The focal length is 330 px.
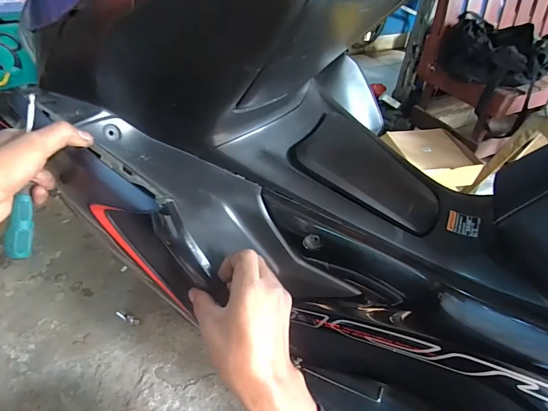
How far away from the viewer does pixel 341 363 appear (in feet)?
1.995

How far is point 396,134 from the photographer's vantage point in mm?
1300

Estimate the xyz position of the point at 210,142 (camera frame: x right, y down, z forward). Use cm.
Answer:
(-7.4, -7.3, 39.1)

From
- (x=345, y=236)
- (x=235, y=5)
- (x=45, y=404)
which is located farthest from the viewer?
(x=45, y=404)

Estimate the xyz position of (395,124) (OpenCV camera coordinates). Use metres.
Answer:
(0.522, -0.346, 1.440)

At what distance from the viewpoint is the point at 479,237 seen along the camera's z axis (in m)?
0.417

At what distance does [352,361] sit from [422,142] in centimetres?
91.4

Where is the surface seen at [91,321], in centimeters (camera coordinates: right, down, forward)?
(-51.0, 32.6, 91.9)

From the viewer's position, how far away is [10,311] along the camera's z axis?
3.016 feet

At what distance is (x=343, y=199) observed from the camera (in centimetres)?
41.4

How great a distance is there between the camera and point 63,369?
82.4cm

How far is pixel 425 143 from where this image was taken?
1.232 meters

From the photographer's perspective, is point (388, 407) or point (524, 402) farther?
point (388, 407)

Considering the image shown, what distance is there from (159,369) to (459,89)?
1.340 meters

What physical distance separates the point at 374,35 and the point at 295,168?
204.8 centimetres

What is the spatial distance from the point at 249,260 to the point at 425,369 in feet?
1.376

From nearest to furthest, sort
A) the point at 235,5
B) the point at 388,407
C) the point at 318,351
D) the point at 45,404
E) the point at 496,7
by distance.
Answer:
the point at 235,5, the point at 388,407, the point at 318,351, the point at 45,404, the point at 496,7

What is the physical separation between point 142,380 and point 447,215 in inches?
30.98

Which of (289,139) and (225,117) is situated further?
(289,139)

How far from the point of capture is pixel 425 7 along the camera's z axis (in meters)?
1.312

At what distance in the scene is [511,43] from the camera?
112.9 cm

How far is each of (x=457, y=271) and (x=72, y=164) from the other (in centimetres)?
44.0

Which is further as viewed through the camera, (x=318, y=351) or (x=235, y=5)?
(x=318, y=351)
